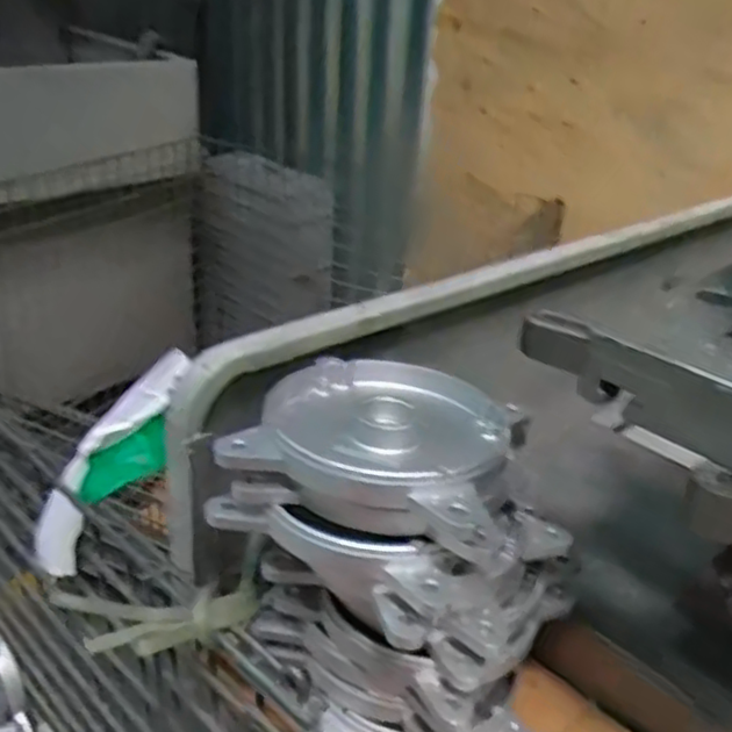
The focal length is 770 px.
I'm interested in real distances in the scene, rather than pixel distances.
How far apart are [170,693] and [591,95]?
139.4 cm

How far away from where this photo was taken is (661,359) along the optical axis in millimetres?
359

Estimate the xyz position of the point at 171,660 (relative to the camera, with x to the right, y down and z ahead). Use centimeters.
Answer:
(-14.5, 22.0, 57.5)

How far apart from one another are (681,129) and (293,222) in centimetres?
105.4

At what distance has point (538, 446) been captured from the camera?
29.28 inches

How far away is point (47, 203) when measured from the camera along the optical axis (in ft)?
5.010

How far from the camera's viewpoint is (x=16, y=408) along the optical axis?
1476 millimetres

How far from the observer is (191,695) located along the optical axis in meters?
0.579

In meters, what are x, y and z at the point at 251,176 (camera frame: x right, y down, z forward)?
(-0.311, -0.516, 2.090)

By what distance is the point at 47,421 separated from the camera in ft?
5.163

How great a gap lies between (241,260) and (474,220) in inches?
30.03

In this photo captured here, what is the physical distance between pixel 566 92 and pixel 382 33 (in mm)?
725

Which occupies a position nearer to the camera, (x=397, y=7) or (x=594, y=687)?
(x=594, y=687)

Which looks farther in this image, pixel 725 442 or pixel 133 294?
pixel 133 294

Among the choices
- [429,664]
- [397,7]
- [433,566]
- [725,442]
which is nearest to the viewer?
[725,442]

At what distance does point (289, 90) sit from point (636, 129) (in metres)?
1.297

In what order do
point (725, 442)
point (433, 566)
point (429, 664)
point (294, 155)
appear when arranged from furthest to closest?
point (294, 155) > point (429, 664) > point (433, 566) > point (725, 442)

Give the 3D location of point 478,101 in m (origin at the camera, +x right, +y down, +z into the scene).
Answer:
(0.252, -0.595, 1.730)

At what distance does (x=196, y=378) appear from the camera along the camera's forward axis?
49.6 cm

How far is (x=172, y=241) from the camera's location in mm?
2145

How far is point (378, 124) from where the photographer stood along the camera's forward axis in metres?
2.297

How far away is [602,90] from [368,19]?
852mm

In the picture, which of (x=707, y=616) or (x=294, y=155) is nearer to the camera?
(x=707, y=616)
